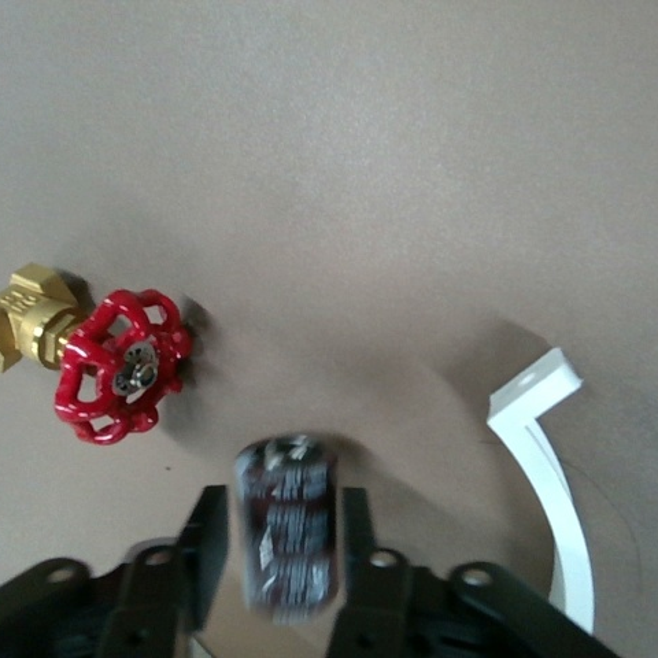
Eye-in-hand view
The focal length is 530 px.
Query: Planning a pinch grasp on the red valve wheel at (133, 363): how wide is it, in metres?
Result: 0.05
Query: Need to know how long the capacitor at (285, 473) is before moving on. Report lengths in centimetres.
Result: 5
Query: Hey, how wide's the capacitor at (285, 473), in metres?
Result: 0.03
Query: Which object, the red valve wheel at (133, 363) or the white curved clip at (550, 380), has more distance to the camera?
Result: red valve wheel
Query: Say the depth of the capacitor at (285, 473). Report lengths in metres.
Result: 0.15
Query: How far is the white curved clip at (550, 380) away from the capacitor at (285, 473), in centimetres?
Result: 7
